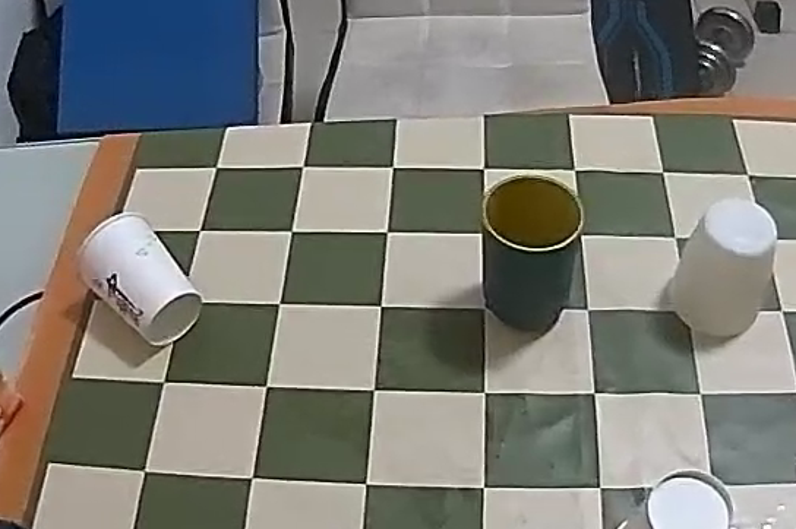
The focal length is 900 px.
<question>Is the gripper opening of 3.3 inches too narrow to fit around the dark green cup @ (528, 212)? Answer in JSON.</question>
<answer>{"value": false}</answer>
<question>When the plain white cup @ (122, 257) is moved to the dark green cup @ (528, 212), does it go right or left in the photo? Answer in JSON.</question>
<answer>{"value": "right"}</answer>
